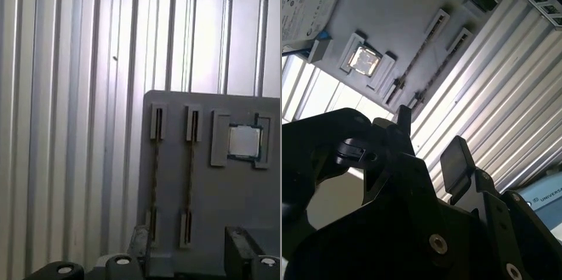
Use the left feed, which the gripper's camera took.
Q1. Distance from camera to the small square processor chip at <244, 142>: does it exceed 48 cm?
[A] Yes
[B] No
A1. [B]

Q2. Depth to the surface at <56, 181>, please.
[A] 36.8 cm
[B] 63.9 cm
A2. [A]

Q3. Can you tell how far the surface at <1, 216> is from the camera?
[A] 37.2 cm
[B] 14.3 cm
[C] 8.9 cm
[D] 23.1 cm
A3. [A]

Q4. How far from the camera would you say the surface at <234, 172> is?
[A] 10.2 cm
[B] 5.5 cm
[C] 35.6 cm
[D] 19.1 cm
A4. [C]

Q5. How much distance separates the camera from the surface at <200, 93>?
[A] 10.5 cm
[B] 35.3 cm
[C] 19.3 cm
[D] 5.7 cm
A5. [B]

